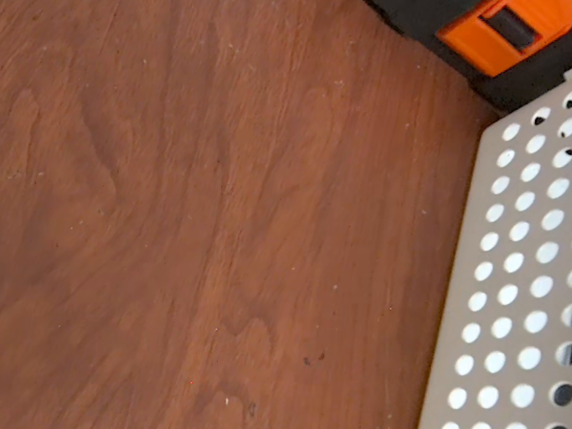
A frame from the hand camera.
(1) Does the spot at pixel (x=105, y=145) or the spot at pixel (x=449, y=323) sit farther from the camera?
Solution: the spot at pixel (x=449, y=323)
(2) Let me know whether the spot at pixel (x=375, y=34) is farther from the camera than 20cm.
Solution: yes
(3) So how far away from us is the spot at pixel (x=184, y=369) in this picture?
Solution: 21.9cm
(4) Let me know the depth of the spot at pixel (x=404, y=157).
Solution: 31.5cm
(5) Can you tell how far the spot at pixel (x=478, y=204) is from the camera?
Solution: 31.7cm
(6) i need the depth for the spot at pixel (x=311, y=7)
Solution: 30.9cm
